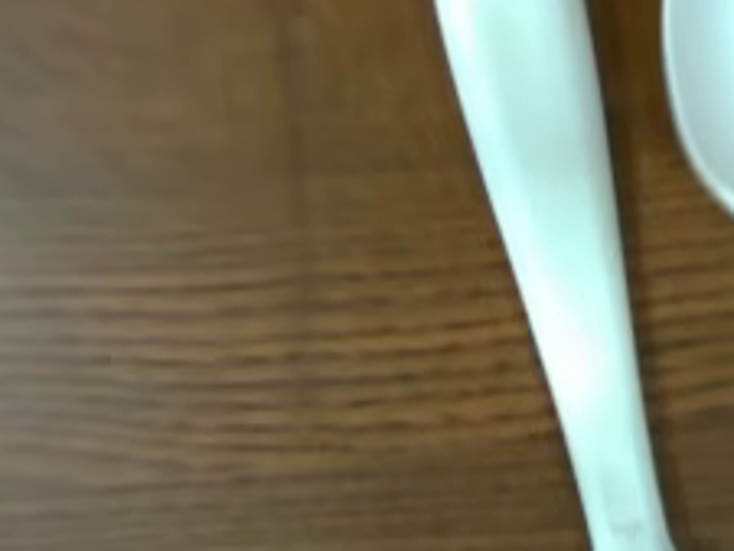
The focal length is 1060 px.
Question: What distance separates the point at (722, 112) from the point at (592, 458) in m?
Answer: 0.058 m.

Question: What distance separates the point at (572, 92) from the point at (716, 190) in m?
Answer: 0.026 m.

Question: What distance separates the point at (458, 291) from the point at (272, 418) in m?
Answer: 0.037 m.

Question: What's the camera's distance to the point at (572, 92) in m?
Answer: 0.160 m.

